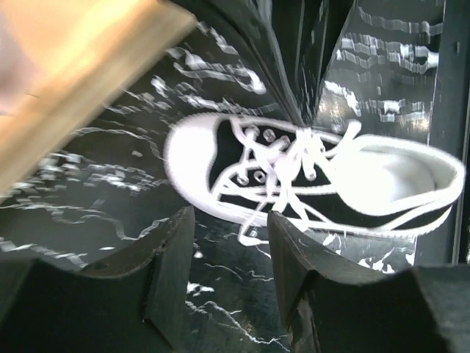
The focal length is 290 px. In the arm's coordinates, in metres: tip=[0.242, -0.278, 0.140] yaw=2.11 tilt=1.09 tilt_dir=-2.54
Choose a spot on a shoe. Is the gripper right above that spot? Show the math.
Shoe: pixel (345, 176)
Where the gripper would land: (247, 229)
Gap right in the picture ≈ 0.076 m
Gap up in the picture ≈ 0.035 m
Picture right, in the arm's axes = (cos(yaw), sin(yaw)) = (cos(2.11), sin(2.11)) = (-0.513, 0.858)
Picture up, in the arm's axes = (-sin(yaw), cos(yaw)) = (-0.858, -0.513)
Move = gap right · picture right + gap up · picture up = 0.076 · (-0.513, 0.858) + 0.035 · (-0.858, -0.513) = (-0.069, 0.047) m
Goal = tip + move = (0.242, -0.278) + (-0.069, 0.047) = (0.173, -0.231) m
Length of the move = √((-0.069)² + 0.047²) = 0.083 m
Lined up (within 0.02 m)? 0.083 ≥ 0.02, so no
